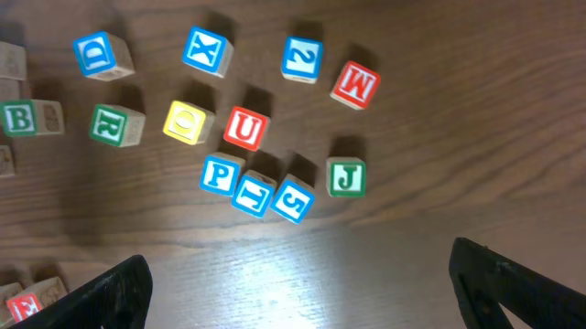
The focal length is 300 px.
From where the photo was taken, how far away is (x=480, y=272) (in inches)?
3.15

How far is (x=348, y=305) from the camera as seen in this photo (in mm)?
302

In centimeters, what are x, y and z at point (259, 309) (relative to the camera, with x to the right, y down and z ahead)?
(-3.1, 15.1, 30.5)

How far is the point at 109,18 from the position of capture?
0.270m

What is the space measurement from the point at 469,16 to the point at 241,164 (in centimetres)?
24.0

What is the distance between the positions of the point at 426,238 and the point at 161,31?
317 mm

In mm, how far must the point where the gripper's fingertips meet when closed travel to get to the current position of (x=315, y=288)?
227

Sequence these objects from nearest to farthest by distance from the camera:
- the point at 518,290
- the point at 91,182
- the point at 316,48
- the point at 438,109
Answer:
the point at 518,290 → the point at 316,48 → the point at 438,109 → the point at 91,182

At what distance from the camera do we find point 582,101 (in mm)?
267

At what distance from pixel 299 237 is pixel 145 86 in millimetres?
206

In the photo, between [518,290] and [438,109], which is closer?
[518,290]

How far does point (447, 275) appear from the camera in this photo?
0.962ft

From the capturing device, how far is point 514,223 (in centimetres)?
28.4

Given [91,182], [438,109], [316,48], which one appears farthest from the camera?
[91,182]

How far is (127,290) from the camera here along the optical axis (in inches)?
3.29

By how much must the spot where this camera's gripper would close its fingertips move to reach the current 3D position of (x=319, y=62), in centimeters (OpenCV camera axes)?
(2.4, -11.6, 14.5)

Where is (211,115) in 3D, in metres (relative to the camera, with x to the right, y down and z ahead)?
(-0.070, -0.042, 0.263)

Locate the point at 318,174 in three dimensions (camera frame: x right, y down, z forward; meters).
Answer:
(0.027, 0.011, 0.283)

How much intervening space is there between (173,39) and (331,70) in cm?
14.8

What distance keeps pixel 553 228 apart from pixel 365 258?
0.596 feet

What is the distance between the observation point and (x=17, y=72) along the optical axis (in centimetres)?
27.0

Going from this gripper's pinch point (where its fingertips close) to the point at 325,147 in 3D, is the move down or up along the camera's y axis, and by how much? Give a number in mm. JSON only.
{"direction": "up", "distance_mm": 49}

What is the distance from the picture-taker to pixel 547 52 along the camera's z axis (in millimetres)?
262

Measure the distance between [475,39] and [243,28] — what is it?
0.208 metres

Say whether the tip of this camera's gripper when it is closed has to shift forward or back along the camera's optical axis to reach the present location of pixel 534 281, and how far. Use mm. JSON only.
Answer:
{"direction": "back", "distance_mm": 29}

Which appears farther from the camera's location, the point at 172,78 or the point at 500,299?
the point at 172,78
